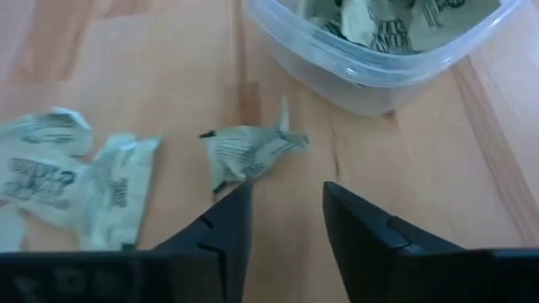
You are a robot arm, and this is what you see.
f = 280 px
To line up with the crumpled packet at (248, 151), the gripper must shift left.
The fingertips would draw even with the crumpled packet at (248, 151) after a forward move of 0.6 inches.
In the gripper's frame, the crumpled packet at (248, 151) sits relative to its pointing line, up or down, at 0.5 inches up.
